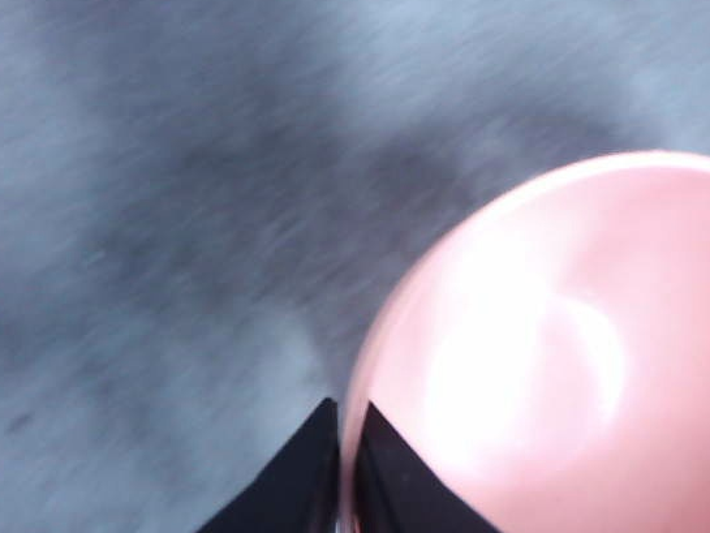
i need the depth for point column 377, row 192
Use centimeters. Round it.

17 centimeters

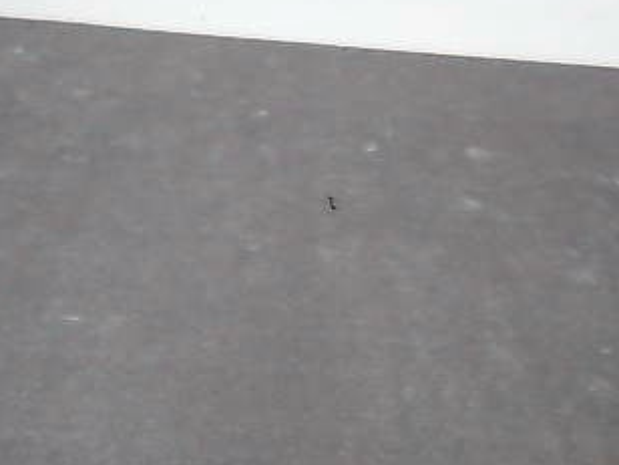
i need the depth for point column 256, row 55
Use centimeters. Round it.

69 centimeters

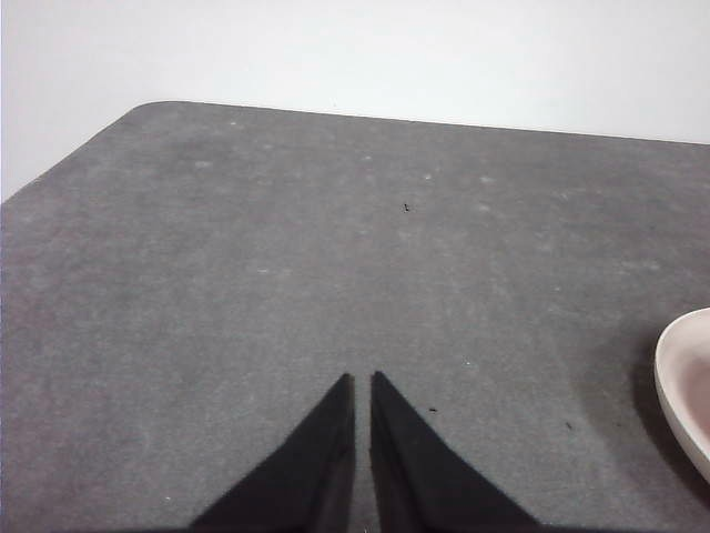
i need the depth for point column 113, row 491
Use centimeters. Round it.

22 centimeters

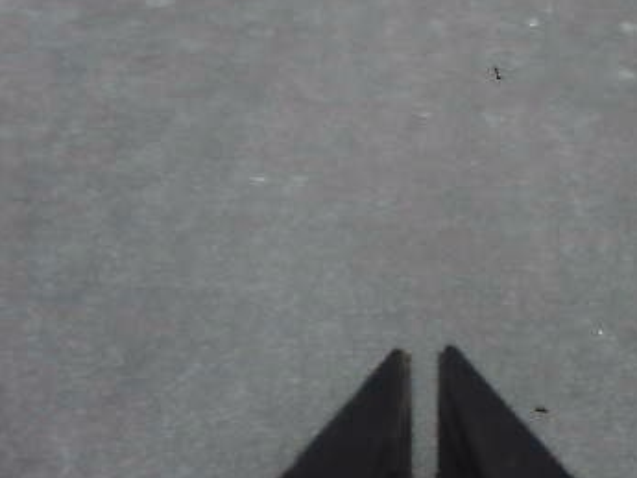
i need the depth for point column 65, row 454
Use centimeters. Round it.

26 centimeters

